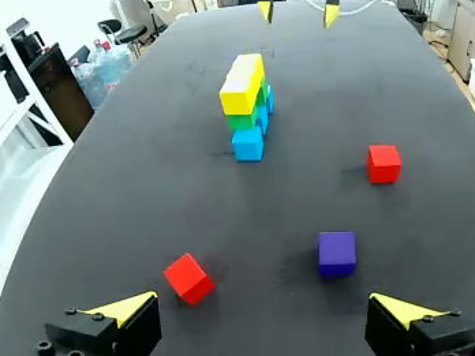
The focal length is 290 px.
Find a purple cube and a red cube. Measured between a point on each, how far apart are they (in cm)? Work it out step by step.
Purple cube: at (337, 255), depth ~ 22.9 cm
Red cube: at (186, 274), depth ~ 23.7 cm
Gap in the image plane ~ 13.0 cm
Depth gap = 23.7 - 22.9 = 0.8 cm
Distance = sqrt(gap in the image plane**2 + depth gap**2) = sqrt(13.0**2 + 0.8**2) = 13.0 cm
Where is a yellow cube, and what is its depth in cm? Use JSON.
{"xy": [240, 87], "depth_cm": 29.1}
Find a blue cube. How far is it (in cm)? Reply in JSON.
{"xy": [246, 139], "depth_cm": 32.6}
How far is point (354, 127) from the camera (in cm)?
36.2
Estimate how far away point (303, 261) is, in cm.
26.2
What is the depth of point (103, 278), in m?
0.274
